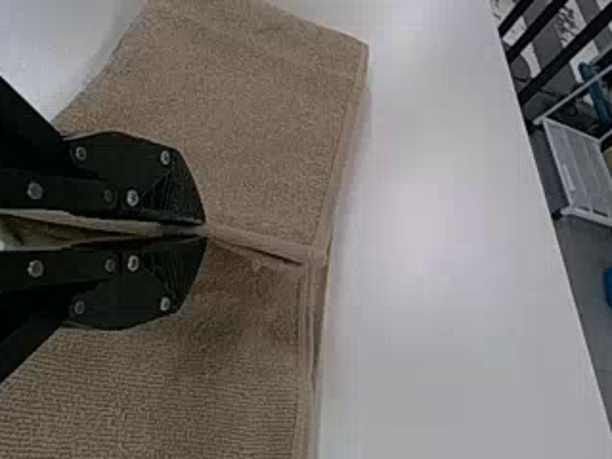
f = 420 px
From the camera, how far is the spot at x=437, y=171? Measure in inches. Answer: Close to 14.3 in.
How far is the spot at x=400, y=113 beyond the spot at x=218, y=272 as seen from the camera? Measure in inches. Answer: Roughly 5.5 in.
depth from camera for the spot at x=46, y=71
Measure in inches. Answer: The camera is 11.0 in from the spot at x=46, y=71.
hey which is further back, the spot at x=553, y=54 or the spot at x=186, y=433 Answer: The spot at x=553, y=54 is deeper.
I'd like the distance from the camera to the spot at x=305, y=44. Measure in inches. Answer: 13.9 in.
